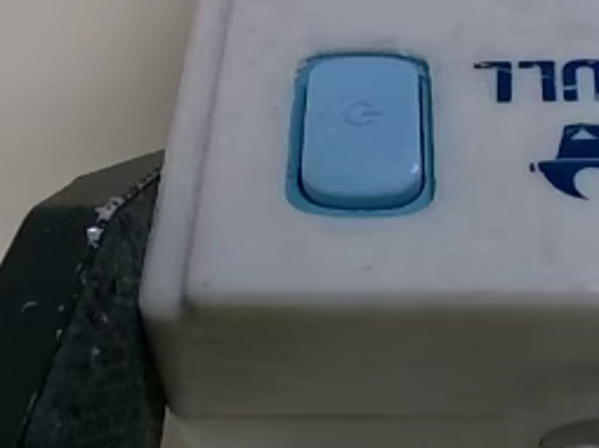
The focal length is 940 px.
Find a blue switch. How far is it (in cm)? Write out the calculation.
Pixel: (359, 100)
Edge pixels: (300, 134), (425, 134)
Size in pixels = 425 − 300 = 125 px
Physical size ≈ 1.1 cm
Distance from the camera = focal length × physical size ÷ size in pixels = 940 × 1.1 ÷ 125 = 8.3 cm
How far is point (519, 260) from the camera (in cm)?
7.4
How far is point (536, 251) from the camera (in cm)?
7.4
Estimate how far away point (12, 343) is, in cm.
6.3
